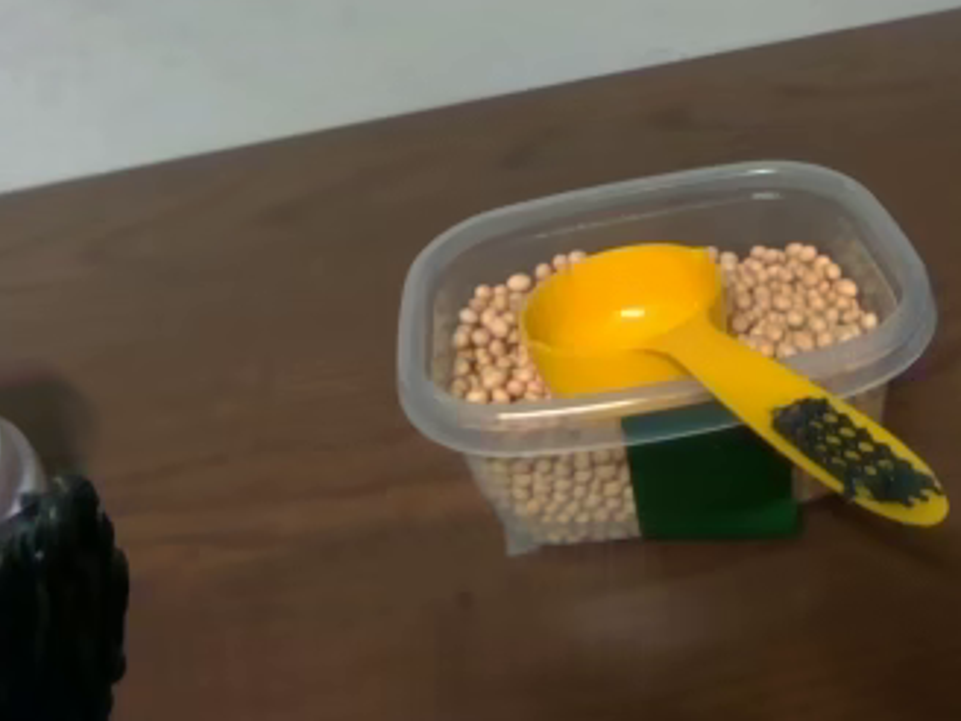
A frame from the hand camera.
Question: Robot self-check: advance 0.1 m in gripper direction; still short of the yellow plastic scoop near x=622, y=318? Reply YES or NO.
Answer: YES.

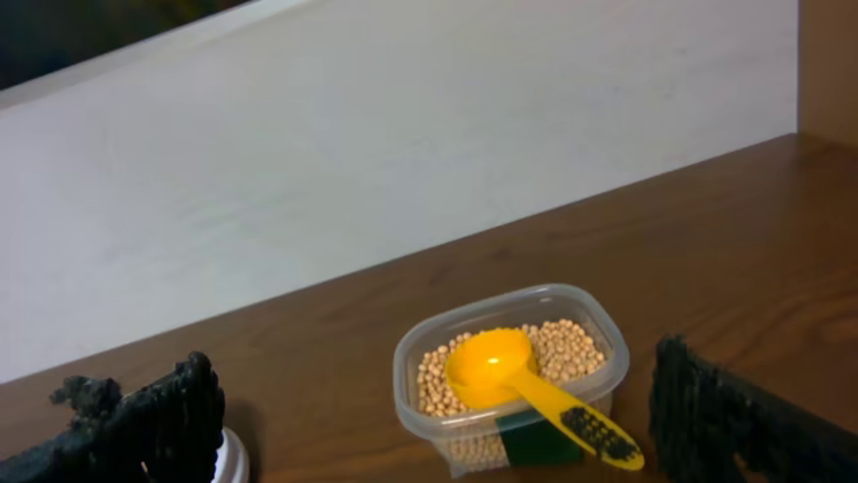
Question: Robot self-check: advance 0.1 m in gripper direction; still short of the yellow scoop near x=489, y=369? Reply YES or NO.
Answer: YES.

